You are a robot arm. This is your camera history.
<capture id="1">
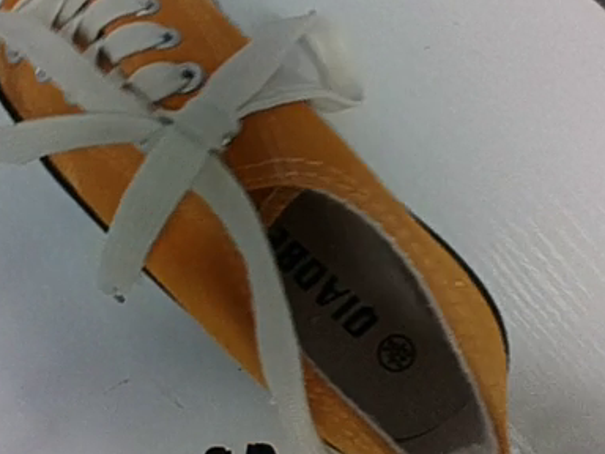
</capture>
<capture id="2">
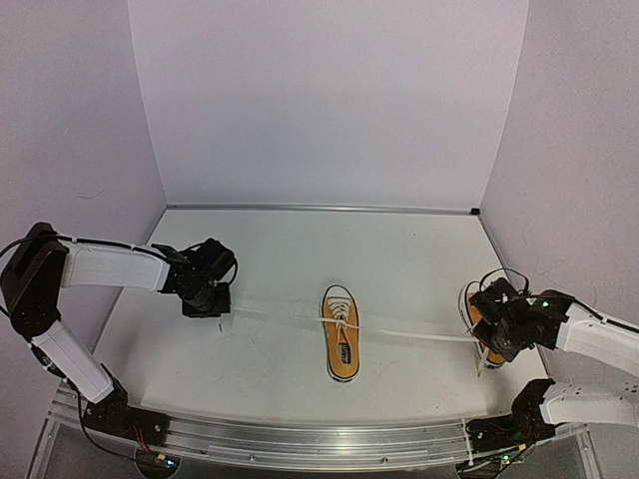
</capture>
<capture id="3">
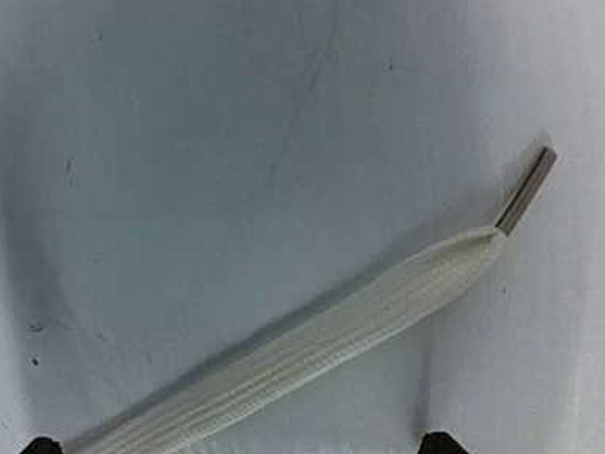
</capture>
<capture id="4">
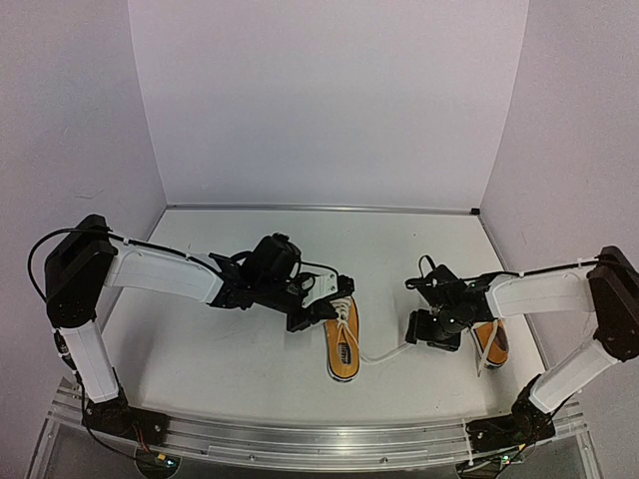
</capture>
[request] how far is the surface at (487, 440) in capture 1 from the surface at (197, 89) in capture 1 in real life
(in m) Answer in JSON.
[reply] {"result_m": 0.104}
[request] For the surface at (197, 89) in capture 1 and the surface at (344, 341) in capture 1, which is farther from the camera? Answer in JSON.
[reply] {"result": "surface at (344, 341) in capture 1"}
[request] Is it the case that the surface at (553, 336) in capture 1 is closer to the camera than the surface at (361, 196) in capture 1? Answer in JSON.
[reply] {"result": false}
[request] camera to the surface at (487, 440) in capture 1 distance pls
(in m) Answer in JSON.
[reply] {"result_m": 0.106}
